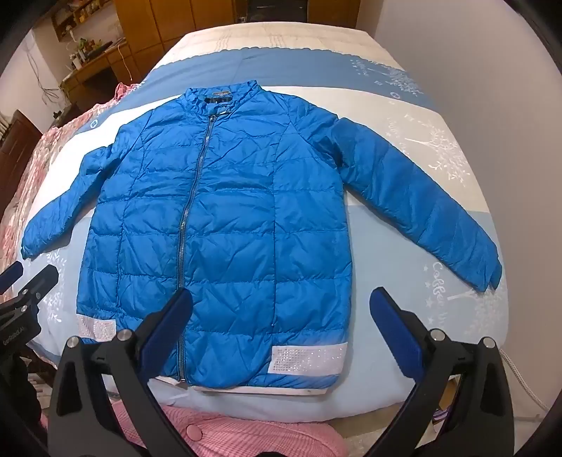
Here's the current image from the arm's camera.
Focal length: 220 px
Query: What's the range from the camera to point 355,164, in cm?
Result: ~31.2 cm.
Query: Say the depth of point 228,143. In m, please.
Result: ~0.353 m.
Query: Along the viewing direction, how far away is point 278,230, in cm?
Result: ~28.4 cm.
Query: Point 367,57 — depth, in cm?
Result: ~55.9 cm.
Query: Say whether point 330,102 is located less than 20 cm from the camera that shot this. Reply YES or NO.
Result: NO.
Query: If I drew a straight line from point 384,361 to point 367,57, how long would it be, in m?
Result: ~0.910 m.
